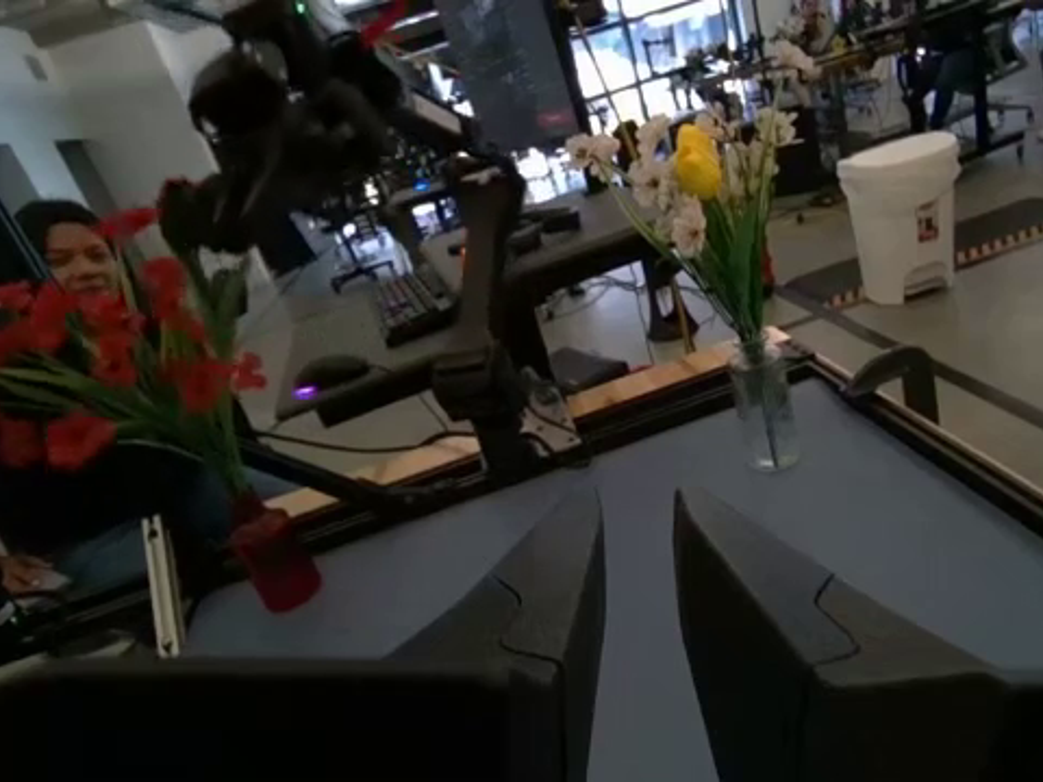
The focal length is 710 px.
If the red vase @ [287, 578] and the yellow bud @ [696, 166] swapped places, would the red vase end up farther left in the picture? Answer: no
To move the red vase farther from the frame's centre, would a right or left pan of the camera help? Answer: right
